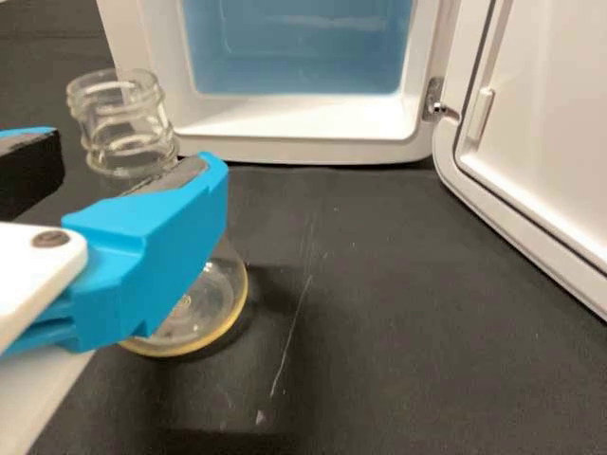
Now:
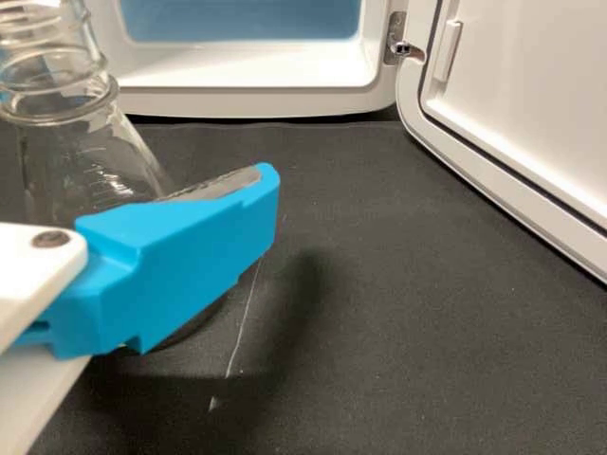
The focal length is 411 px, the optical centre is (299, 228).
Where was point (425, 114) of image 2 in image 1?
[459, 168]
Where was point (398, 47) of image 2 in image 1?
[436, 108]
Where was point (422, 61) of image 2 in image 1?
[457, 121]
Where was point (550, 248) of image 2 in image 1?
[575, 299]
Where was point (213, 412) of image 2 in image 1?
[259, 426]
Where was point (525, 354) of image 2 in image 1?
[545, 397]
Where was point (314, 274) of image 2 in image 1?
[350, 309]
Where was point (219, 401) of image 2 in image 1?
[264, 416]
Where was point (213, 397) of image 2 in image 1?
[260, 412]
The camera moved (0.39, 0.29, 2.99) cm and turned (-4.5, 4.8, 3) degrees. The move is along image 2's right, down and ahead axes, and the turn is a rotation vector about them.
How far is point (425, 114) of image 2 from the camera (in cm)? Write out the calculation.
In image 1: (459, 168)
Lens distortion: small
Without the rotation = (459, 168) rotated by (4.5, -4.8, -3) degrees = (418, 129)
Parallax in y = 129 - 114 = 15 px
Pixels from centre = 129 - 228 = -99 px
Depth = (focal length * move down - pixels from centre * move ahead) / parallax = (411 * 0.29 - (-99) * 2.99) / 15 = (119.19 - (-296.01)) / 15 = 415.2 / 15 = 27.7 cm
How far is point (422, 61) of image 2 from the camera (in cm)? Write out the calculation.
In image 1: (457, 121)
Lens distortion: small
Without the rotation = (457, 121) rotated by (4.5, -4.8, -3) degrees = (415, 82)
Parallax in y = 82 - 61 = 21 px
Pixels from centre = 82 - 228 = -146 px
Depth = (focal length * move down - pixels from centre * move ahead) / parallax = (411 * 0.29 - (-146) * 2.99) / 21 = (119.19 - (-436.54)) / 21 = 555.73 / 21 = 26.5 cm
